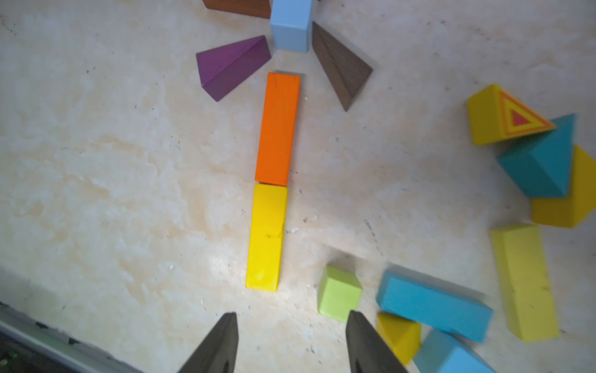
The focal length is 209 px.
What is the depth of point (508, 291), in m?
0.176
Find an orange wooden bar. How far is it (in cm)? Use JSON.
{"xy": [278, 128], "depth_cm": 18.0}
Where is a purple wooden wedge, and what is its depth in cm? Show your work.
Pixel: (229, 66)
Edge pixels: (199, 79), (270, 59)
Size in pixels = √((270 - 199)² + (79 - 59)²) = 74 px
True size ≈ 6.4 cm
Depth = focal length · true size / size in pixels = 209 · 6.4 / 74 = 18.1 cm
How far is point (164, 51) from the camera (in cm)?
20.0
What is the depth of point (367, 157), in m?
0.188
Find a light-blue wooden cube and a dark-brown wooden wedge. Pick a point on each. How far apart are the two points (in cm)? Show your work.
Light-blue wooden cube: pixel (290, 26), depth ≈ 16.3 cm
Dark-brown wooden wedge: pixel (342, 68), depth ≈ 16.1 cm
Difference across the image ≈ 5.1 cm
Depth difference = 16.3 - 16.1 = 0.2 cm
Distance = √(difference across the image² + depth difference²) = √(5.1² + 0.2²) = 5.1 cm
